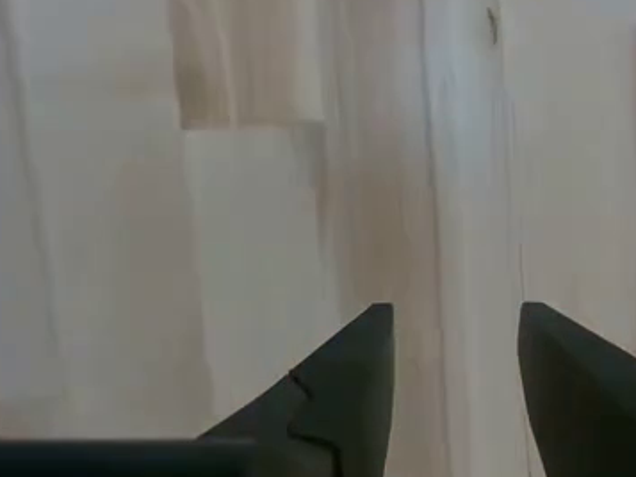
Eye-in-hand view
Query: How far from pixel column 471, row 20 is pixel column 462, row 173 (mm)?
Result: 51
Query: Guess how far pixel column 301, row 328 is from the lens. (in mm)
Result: 197
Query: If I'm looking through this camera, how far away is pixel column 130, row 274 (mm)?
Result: 192
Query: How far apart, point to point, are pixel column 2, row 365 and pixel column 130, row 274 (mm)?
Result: 47
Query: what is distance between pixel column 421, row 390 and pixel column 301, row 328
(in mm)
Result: 48
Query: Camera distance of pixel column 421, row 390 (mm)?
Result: 202
